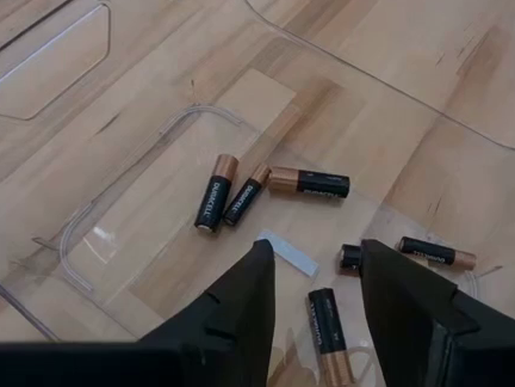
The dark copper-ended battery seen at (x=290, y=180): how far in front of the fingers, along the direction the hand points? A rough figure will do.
0.13 m.
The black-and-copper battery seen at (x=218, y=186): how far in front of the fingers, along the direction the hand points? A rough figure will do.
0.12 m.
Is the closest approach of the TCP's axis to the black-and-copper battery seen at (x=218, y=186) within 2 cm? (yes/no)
No.
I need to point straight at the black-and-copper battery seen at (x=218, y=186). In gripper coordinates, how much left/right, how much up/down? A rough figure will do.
Left 0.04 m, down 0.02 m.
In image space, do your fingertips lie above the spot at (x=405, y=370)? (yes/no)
Yes.
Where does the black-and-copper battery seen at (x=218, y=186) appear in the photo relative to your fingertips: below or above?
Above.
